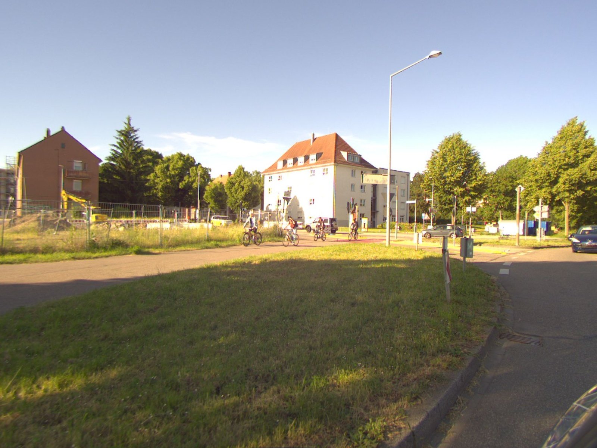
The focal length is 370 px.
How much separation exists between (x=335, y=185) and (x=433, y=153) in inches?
954

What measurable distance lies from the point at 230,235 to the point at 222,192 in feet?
181

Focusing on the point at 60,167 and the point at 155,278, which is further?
the point at 60,167

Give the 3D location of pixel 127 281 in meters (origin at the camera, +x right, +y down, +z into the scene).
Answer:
(-3.81, 1.23, 8.16)

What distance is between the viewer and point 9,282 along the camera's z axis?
315 inches

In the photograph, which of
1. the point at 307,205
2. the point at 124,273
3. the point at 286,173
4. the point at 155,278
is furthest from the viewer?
the point at 286,173

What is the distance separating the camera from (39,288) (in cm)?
759

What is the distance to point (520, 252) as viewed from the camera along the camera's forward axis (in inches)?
730

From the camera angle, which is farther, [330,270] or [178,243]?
[178,243]

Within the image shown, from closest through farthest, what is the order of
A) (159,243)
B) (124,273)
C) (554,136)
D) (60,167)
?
(124,273), (159,243), (554,136), (60,167)

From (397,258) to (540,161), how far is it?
116 feet

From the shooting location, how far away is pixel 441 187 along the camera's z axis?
47298 mm

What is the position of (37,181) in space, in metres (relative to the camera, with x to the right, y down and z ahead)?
(-35.75, -5.62, 49.66)

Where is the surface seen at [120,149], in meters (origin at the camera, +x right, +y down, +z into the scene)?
(-32.44, -12.98, 66.49)

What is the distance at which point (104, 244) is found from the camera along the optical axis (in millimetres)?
14168

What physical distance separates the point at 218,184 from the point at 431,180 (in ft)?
151

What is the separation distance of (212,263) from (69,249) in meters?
6.22

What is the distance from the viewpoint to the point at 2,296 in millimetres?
6752

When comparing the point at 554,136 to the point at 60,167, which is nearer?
the point at 554,136

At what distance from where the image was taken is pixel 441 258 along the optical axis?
1251 centimetres

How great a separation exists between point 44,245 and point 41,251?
0.77 ft

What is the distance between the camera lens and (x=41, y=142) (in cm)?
4986

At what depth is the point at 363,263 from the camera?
1171cm
